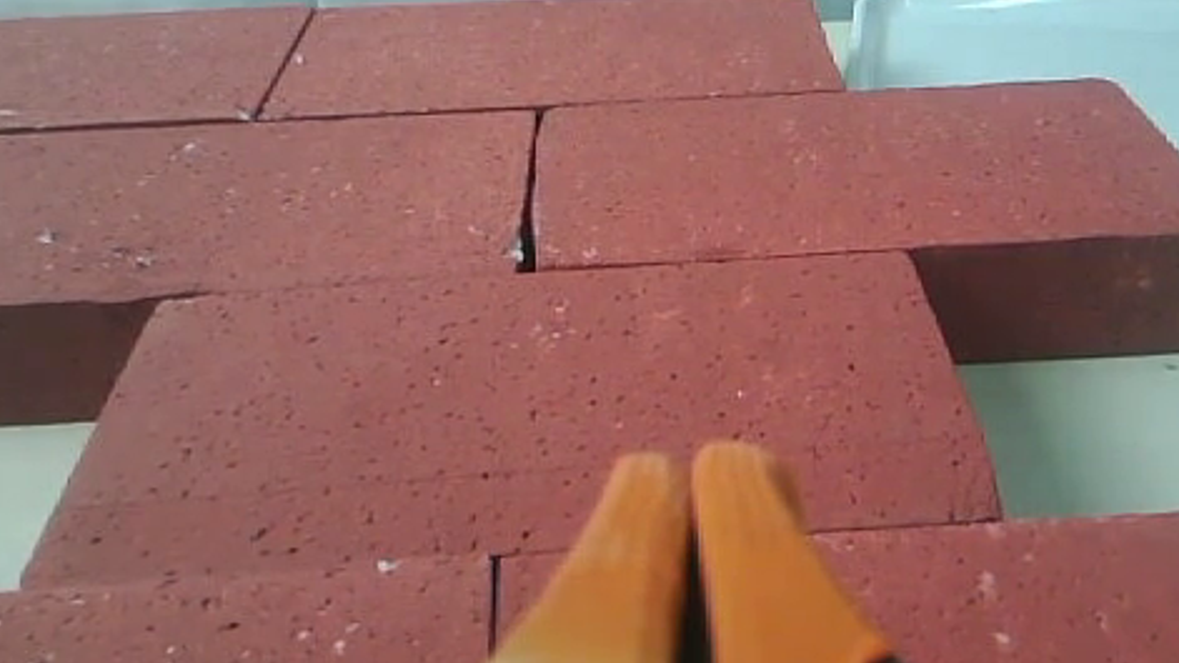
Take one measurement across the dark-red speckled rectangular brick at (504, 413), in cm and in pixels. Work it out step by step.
Actual size ≈ 23.4 cm
Edges: (91, 442), (958, 382)
Size in the image = √((958 - 91)² + (442 - 382)²) = 869 px
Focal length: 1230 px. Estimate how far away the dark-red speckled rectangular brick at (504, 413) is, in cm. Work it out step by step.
Depth = focal length · actual size / size in the image = 1230 · 23.4 / 869 = 33.1 cm
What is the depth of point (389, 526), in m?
0.30
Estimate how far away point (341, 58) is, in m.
0.55
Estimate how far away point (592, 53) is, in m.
0.55
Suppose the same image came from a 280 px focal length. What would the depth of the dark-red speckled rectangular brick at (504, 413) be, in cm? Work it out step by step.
Depth = focal length · actual size / size in the image = 280 · 23.4 / 869 = 7.5 cm
